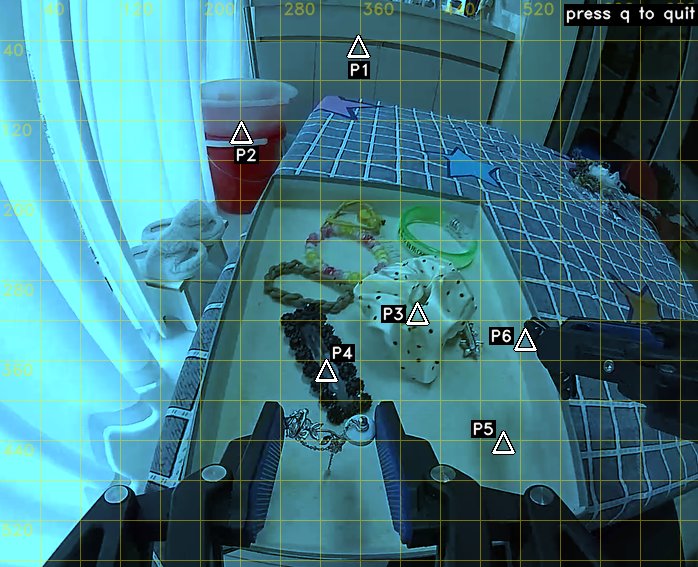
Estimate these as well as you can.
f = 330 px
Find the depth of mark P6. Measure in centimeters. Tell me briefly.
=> Roughly 22 centimeters.
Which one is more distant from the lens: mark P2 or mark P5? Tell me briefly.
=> Mark P2 lies farther out.
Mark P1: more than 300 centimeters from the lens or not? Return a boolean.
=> false
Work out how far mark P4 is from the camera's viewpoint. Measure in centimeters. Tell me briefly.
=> Maybe 19 centimeters.
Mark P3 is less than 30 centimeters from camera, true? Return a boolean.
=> true
